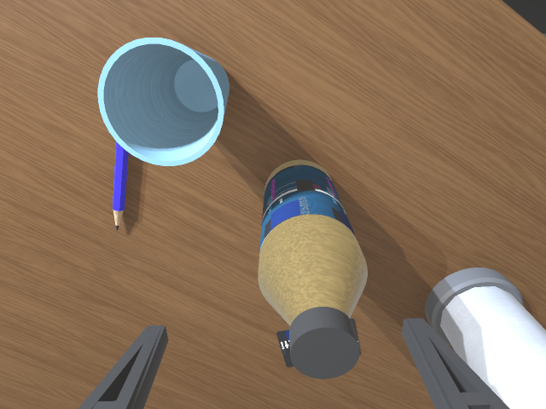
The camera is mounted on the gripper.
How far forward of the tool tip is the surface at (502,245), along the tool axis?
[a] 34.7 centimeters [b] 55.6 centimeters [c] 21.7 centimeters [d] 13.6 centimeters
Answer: c
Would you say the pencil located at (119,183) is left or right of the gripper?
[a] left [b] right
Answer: a
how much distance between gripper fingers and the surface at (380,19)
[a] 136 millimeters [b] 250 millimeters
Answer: b
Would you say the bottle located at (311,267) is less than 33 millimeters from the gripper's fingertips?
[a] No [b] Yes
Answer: a
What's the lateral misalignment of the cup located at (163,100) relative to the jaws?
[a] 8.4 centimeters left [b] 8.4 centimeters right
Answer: a
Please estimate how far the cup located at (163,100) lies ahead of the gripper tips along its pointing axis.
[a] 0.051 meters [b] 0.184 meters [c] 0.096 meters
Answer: b
